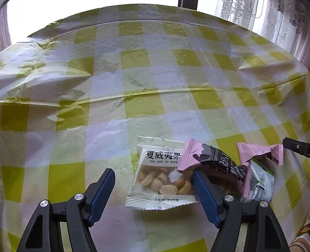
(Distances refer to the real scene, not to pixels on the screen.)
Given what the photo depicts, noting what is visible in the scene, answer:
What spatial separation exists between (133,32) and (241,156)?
33.5 centimetres

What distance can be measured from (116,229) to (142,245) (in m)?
0.031

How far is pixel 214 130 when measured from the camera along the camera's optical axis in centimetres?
17.8

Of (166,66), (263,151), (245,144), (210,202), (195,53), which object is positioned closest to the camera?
(210,202)

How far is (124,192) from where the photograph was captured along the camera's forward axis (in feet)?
0.395

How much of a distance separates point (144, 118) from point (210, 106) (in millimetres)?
112

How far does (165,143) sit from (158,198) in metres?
0.057

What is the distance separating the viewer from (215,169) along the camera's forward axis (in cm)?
10.7

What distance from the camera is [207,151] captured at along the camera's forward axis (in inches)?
4.55

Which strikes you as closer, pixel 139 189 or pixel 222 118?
pixel 139 189

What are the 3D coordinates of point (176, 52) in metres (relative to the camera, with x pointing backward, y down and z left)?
(-0.259, -0.164, -0.047)

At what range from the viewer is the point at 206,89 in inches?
9.00

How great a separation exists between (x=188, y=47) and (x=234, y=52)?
15.9 cm

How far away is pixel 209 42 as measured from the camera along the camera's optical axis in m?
0.290

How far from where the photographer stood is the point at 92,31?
240mm

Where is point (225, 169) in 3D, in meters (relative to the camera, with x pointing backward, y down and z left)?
(-0.105, 0.039, -0.066)

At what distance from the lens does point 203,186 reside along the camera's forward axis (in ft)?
0.275

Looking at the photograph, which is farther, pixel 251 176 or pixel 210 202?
pixel 251 176

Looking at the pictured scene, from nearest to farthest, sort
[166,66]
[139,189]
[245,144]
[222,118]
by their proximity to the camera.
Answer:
1. [139,189]
2. [245,144]
3. [222,118]
4. [166,66]

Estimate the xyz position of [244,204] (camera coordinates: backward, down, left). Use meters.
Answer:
(-0.060, 0.049, -0.059)

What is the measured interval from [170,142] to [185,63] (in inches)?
7.65

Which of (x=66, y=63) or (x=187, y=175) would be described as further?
(x=66, y=63)

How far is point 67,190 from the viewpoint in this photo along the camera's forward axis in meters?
0.112
